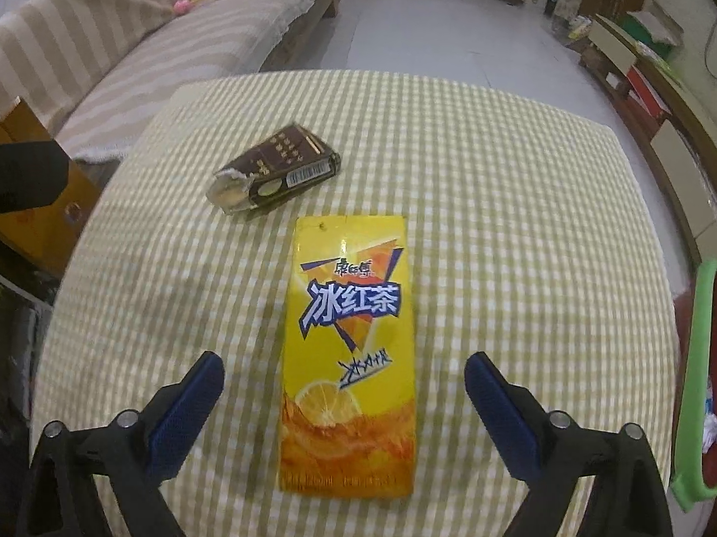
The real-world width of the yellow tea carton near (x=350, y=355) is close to 0.054 metres.
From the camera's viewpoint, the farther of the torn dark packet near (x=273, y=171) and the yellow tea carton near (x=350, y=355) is the torn dark packet.
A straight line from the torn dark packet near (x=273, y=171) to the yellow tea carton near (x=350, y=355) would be 0.127 metres long.
